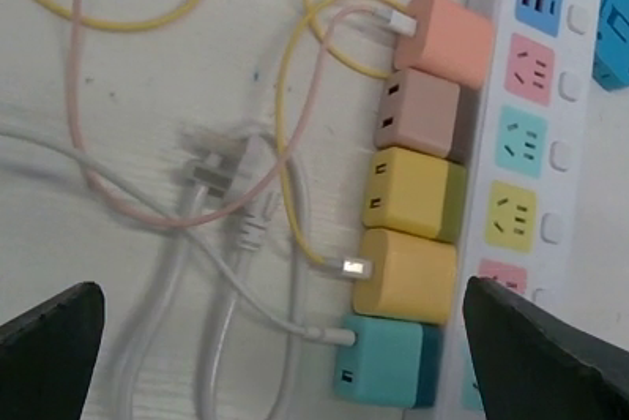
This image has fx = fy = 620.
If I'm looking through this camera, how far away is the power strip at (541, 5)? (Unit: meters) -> Roughly 0.34 meters from the viewpoint.
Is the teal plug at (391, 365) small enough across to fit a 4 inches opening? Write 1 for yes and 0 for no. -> 1
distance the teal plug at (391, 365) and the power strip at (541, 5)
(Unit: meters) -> Close to 0.21 meters.
